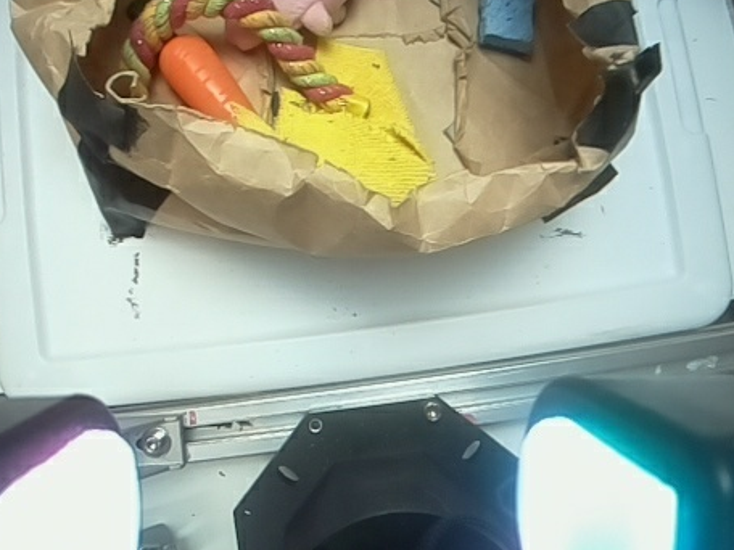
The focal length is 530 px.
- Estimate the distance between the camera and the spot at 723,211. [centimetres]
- About 31.1 cm.
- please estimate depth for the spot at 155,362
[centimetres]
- About 29.1 cm.
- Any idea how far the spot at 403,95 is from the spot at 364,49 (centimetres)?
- About 3.5 cm.
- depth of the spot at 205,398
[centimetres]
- About 29.4 cm.
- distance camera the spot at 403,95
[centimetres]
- About 29.7 cm.
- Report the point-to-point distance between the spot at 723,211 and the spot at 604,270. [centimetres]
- About 8.1 cm.
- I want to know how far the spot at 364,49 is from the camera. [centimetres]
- About 29.4 cm.
